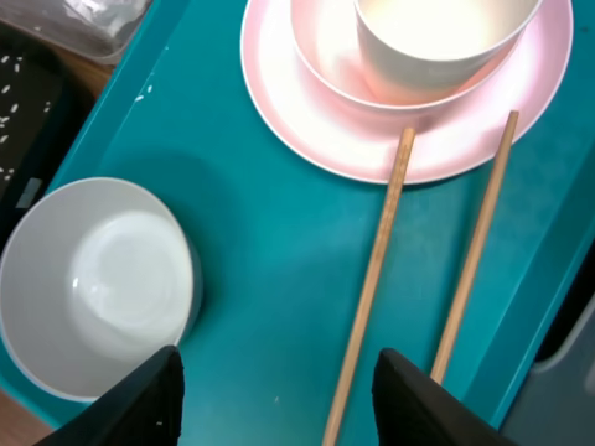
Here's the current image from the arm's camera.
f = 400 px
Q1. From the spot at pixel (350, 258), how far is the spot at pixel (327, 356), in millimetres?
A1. around 59 millimetres

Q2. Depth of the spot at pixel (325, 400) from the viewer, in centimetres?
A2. around 23.3 centimetres

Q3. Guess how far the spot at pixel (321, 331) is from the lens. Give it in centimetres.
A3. around 23.9 centimetres

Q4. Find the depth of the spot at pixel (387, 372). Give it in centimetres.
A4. around 8.5 centimetres

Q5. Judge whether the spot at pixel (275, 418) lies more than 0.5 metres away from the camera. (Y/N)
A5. N

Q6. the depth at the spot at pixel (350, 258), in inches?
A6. around 9.5 inches

